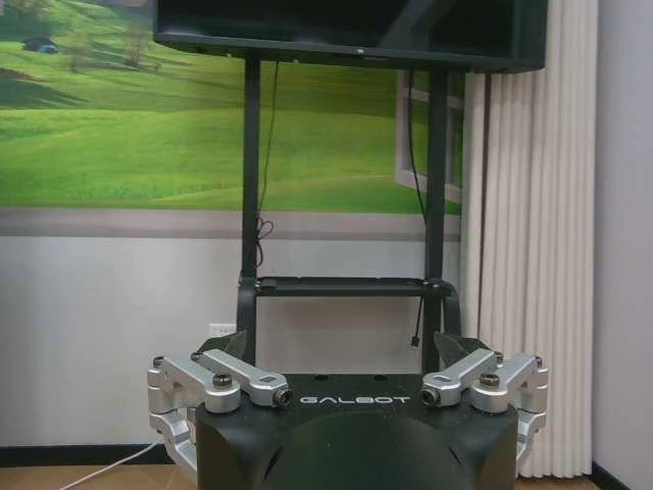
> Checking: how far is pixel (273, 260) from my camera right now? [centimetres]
Approx. 121.0 cm.
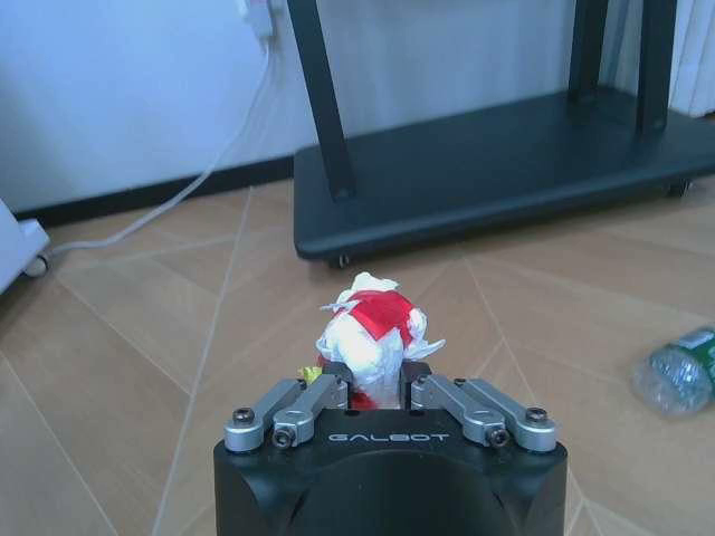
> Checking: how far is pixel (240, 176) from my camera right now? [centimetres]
Approx. 104.6 cm.
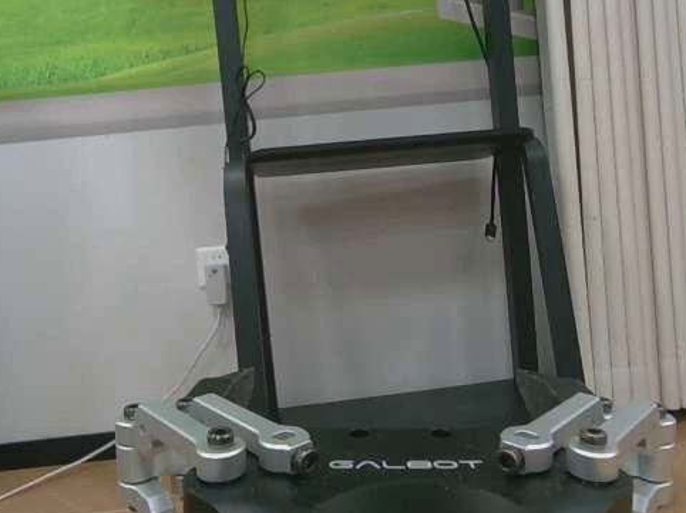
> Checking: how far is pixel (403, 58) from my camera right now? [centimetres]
Approx. 116.7 cm.
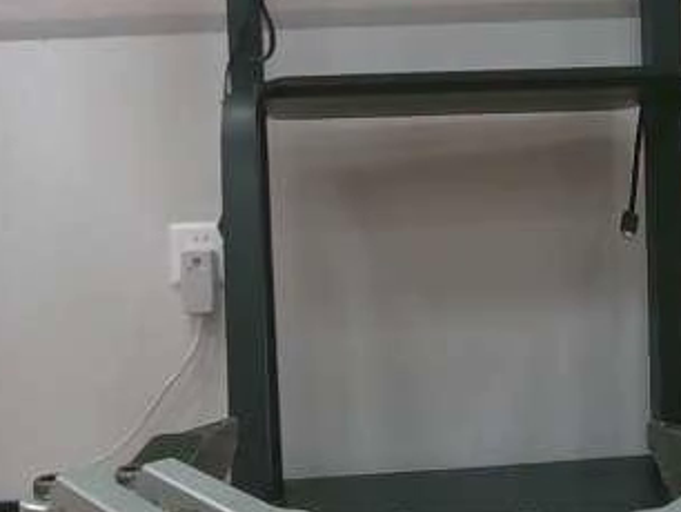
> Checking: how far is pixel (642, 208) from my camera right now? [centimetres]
Approx. 116.4 cm.
